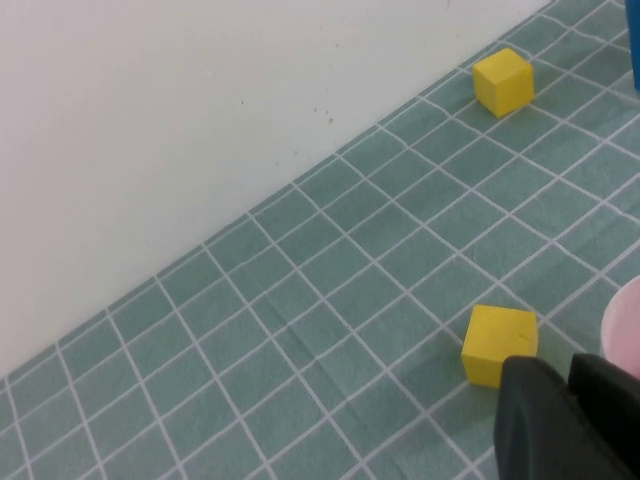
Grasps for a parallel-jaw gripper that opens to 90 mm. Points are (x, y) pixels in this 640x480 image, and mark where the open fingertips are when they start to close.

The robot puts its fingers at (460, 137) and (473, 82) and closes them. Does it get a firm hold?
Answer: No

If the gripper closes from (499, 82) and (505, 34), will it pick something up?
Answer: No

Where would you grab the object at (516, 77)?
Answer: [[471, 110], [543, 79]]

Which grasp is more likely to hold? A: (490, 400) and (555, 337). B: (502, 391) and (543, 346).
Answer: A

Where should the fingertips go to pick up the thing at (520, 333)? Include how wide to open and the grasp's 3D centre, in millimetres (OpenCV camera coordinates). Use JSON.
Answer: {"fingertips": [[455, 349], [554, 367]], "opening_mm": 58, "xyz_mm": [109, 67, 367]}

